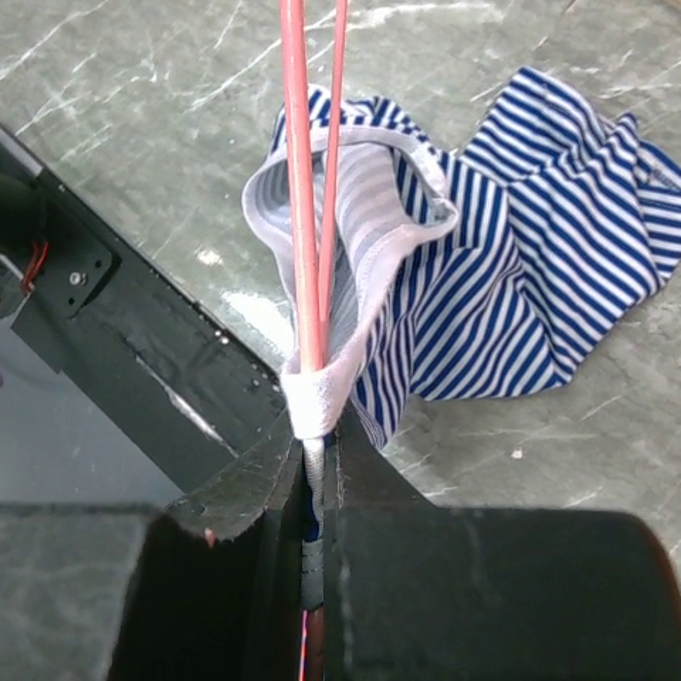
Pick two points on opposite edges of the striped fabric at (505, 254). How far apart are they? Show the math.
True size: about 22.0 cm
Opposite edges: (471, 398), (548, 77)
Size in pixels = sqrt((548 - 471)^2 + (398 - 77)^2) = 330 px
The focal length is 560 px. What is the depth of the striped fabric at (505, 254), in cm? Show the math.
Distance from the camera = focal length * true size / size in pixels = 560 * 22.0 / 330 = 37.3 cm
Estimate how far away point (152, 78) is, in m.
0.47
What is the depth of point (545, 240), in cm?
35.3
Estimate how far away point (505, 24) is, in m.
0.40
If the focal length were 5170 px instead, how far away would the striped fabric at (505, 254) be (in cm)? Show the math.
Distance from the camera = focal length * true size / size in pixels = 5170 * 22.0 / 330 = 344.7 cm
